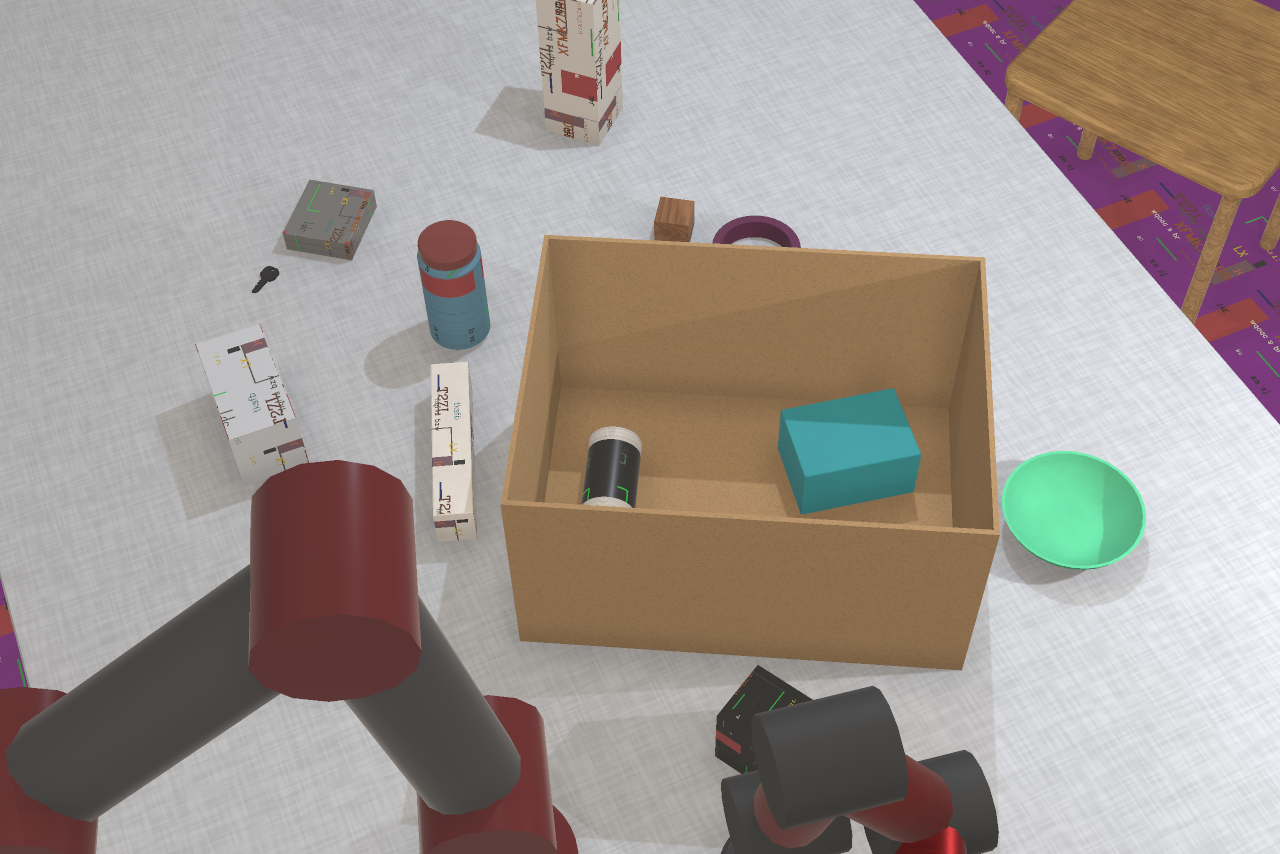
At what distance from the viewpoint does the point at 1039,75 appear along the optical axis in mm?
2679

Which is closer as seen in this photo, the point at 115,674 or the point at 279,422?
the point at 115,674

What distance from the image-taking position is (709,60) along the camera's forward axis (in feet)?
6.604

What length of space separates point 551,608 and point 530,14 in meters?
0.888

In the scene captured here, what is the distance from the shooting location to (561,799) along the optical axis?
4.733 ft

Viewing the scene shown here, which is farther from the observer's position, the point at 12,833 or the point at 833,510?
the point at 833,510

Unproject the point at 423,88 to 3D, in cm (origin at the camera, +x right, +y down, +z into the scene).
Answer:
(-25.6, -40.0, 199.1)

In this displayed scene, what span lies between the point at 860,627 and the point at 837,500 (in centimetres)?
17.4

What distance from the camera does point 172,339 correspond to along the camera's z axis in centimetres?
176.1

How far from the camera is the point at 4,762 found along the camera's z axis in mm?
1052

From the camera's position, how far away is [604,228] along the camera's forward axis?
184.9 centimetres

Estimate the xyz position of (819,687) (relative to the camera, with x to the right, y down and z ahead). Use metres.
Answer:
(0.160, 0.233, 1.504)

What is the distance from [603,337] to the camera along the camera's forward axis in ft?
5.394

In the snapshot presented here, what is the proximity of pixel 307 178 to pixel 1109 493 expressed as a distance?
0.940 meters

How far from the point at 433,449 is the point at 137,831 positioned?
435mm

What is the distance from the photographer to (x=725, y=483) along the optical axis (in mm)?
1636

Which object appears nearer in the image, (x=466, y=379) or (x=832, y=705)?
(x=832, y=705)
